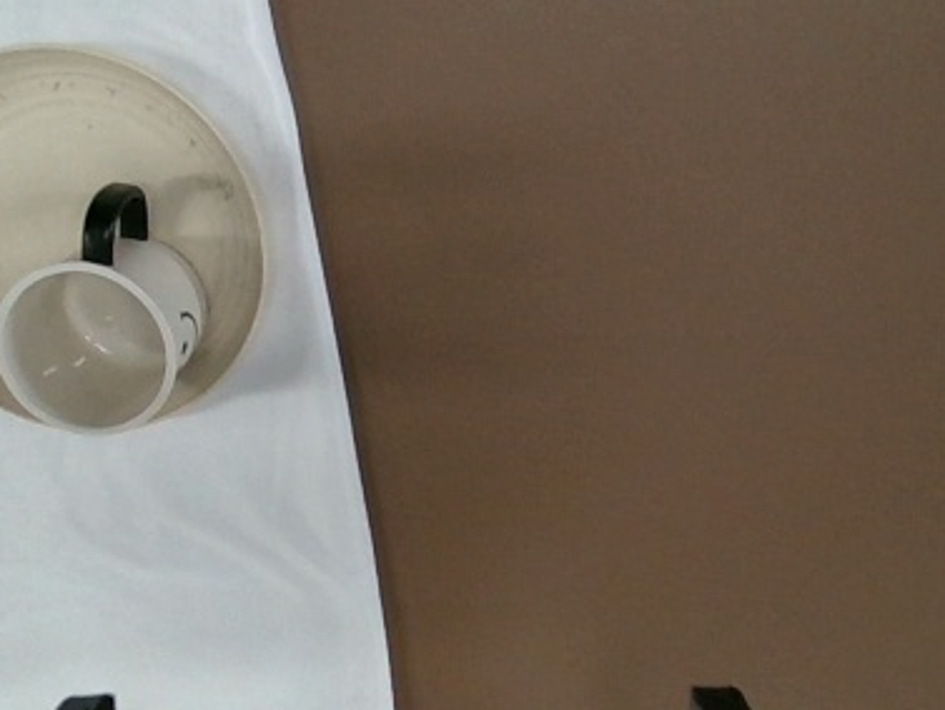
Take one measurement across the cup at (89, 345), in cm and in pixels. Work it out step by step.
Actual size ≈ 12.3 cm
Endpoints: (29, 413), (175, 250)
Apparent size = √((175 − 29)² + (413 − 250)²) = 219 px
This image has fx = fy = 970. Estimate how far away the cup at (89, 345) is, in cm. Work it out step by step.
Depth = focal length × actual size ÷ apparent size = 970 × 12.3 ÷ 219 = 54.5 cm
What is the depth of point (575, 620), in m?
0.655
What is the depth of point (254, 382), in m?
0.607
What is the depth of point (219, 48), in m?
0.543
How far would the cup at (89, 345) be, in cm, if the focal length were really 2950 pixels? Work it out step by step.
Depth = focal length × actual size ÷ apparent size = 2950 × 12.3 ÷ 219 = 165.7 cm
